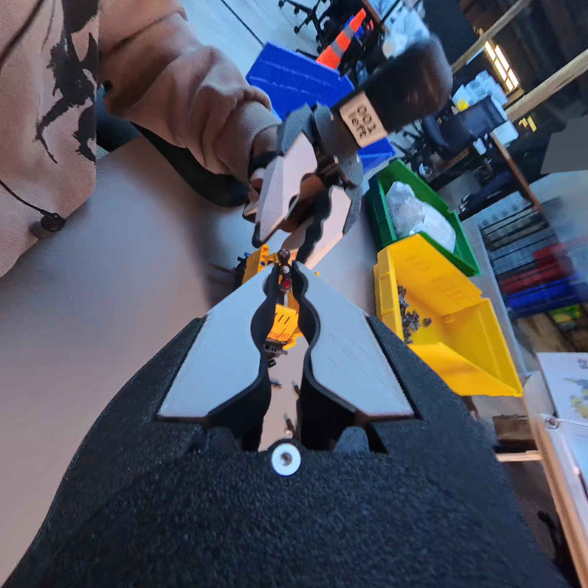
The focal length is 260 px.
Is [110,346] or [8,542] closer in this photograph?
[8,542]

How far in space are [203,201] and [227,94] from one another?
0.384 ft

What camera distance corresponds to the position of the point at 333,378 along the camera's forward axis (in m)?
0.073

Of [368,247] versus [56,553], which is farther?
[368,247]

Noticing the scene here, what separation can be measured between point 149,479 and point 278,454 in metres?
0.024

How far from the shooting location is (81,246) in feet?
0.725

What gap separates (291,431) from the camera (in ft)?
0.899

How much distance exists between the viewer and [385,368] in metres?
0.076

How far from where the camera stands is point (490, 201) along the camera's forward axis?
2.933 m

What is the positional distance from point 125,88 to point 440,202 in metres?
0.714

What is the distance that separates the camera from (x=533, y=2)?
465.5cm

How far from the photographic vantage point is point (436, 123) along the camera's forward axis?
335.9cm

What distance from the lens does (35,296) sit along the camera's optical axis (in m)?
0.190

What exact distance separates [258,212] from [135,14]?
24.2 cm

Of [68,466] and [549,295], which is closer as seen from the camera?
[68,466]

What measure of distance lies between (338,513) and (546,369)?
435 mm

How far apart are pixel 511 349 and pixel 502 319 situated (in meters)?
0.443

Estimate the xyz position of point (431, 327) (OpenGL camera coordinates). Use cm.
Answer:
(30.4, -7.4, -58.2)

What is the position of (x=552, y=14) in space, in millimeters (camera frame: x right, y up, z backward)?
(4491, 4867, -4555)

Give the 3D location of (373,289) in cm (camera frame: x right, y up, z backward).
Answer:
(15.0, 0.9, -49.6)

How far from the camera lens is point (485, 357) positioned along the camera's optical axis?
540 millimetres

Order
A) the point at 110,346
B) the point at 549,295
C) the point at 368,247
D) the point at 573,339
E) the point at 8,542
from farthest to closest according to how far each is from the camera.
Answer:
the point at 573,339
the point at 549,295
the point at 368,247
the point at 110,346
the point at 8,542

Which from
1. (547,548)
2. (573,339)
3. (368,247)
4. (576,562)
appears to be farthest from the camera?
(573,339)
